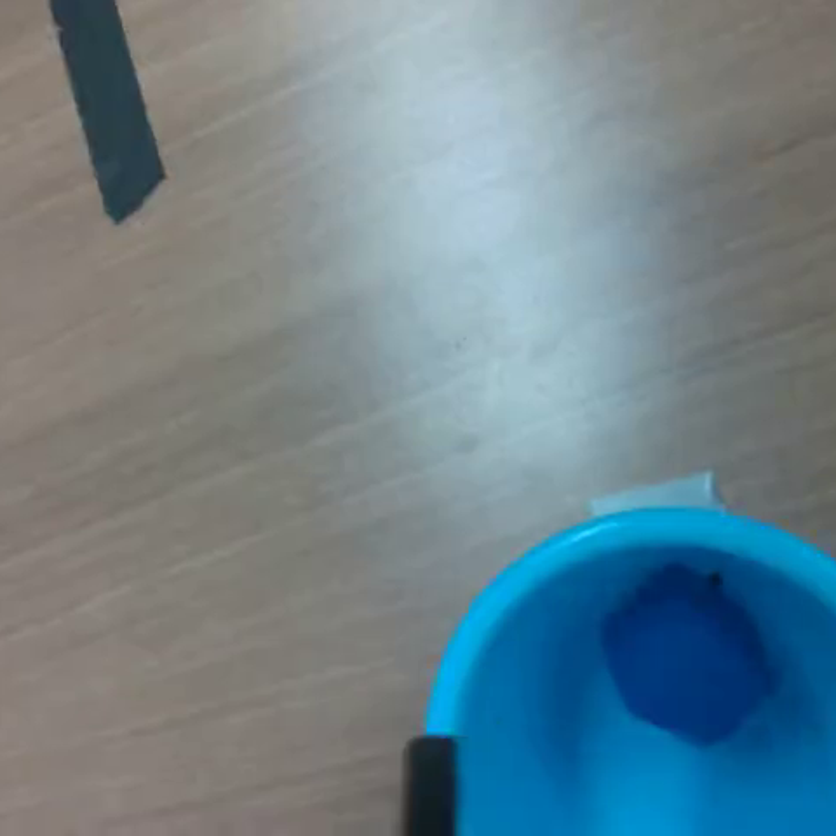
> From this photo, how wide is the dark blue cube located at (685, 655)? Reply in plain English.
roughly 3.7 cm
> Given the dark tape strip located at (110, 114) and the blue cup located at (511, 697), return the one closer to the camera. Reply in plain English.
The nearer one is the blue cup.
